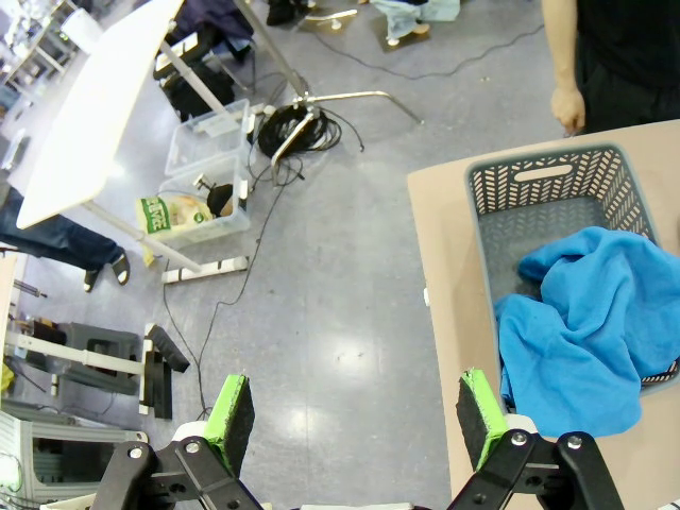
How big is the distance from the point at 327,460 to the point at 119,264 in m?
1.659

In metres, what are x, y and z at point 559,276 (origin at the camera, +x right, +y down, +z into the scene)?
(0.219, 0.020, 0.344)

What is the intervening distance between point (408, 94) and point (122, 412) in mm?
2197

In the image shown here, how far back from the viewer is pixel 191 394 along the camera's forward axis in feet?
5.217

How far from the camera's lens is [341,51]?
2045mm

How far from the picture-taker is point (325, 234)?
164.0 cm

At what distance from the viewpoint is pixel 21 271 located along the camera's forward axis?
2.671m

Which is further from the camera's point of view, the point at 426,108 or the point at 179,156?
the point at 179,156

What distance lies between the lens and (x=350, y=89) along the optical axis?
74.95 inches

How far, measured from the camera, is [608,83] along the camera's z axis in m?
0.610

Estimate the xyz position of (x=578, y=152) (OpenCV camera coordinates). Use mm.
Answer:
(298, -131, 409)

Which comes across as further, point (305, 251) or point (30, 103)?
point (30, 103)

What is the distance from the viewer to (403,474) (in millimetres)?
1196

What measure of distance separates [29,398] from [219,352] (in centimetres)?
194.2

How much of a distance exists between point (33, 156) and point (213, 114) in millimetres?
3060

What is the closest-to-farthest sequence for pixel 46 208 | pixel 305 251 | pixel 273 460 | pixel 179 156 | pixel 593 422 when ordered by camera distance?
pixel 593 422, pixel 46 208, pixel 273 460, pixel 305 251, pixel 179 156

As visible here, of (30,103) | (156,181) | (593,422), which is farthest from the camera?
(30,103)

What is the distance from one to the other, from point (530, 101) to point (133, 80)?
164.1 centimetres

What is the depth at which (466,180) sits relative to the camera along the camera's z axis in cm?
43.3

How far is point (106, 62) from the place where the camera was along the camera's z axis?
1301 millimetres

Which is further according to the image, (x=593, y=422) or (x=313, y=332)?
(x=313, y=332)

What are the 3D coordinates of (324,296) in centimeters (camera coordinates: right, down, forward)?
(-6.7, 16.3, 154.1)

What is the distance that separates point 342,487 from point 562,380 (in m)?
1.206
